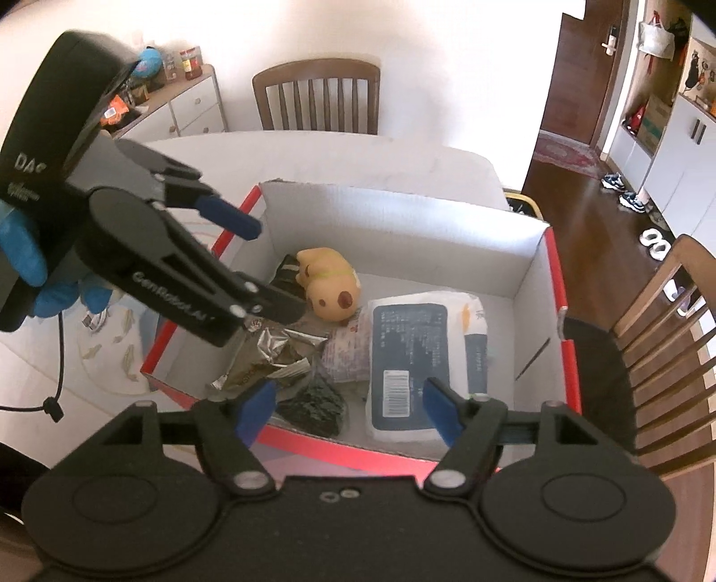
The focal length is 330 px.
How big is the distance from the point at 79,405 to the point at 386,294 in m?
0.373

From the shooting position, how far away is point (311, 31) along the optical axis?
2.811 feet

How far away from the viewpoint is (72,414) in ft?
0.883

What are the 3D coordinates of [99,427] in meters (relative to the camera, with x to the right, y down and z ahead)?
(-0.265, 0.125, 0.263)

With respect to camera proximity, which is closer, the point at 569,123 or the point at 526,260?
the point at 526,260

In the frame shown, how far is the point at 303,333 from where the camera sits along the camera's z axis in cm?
27.8

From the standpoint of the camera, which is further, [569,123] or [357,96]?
[569,123]

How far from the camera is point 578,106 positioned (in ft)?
6.126

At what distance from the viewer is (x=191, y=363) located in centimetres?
23.8

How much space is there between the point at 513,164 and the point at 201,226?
1.181 m

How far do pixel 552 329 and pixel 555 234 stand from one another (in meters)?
1.611

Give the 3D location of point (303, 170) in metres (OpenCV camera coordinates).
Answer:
(-0.076, -0.221, 0.500)

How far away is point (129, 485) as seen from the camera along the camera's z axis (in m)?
0.047

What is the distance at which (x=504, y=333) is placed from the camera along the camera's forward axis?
1.024 ft

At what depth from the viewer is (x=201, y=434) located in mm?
72

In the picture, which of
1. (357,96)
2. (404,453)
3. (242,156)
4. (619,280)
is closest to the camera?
(404,453)

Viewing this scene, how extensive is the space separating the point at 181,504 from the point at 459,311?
0.231m
